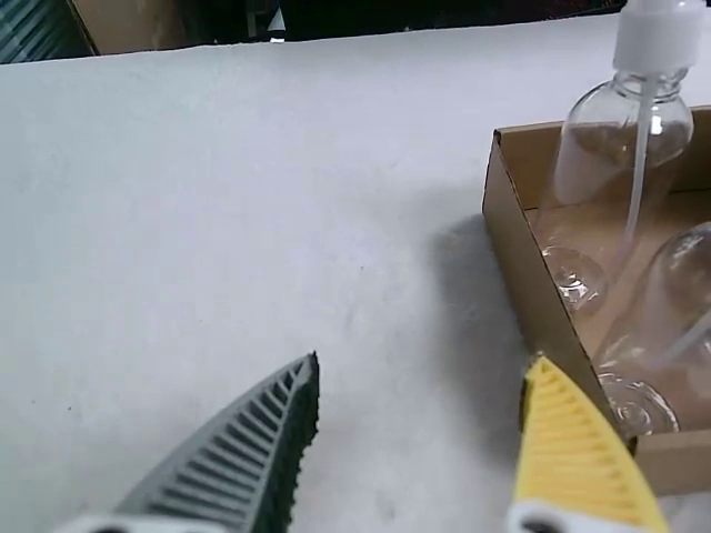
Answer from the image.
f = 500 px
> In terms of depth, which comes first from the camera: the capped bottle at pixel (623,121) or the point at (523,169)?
The capped bottle at pixel (623,121)
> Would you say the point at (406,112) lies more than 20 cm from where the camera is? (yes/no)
Yes
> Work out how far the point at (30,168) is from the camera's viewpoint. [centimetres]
36.9 cm
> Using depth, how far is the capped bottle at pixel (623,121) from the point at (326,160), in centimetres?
20.6 cm
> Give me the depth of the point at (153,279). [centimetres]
29.1 cm
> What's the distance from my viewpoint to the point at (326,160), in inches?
13.6 in
